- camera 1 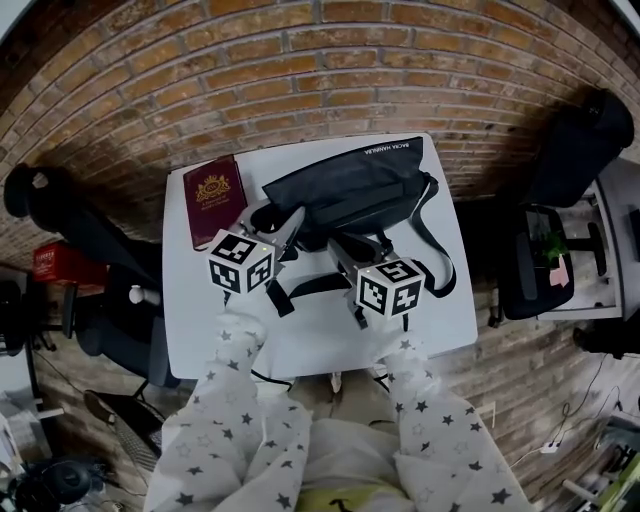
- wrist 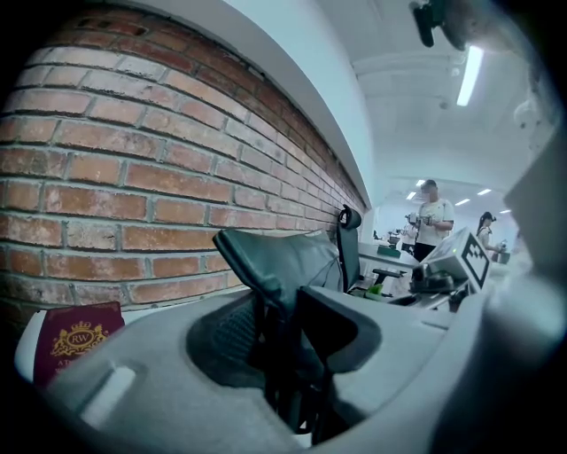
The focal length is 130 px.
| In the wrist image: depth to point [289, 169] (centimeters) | 48.8 |
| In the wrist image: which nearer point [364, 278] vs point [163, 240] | point [163, 240] |
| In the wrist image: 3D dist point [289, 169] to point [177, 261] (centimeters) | 45.6 |
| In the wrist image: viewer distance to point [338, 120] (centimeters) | 47.8 |
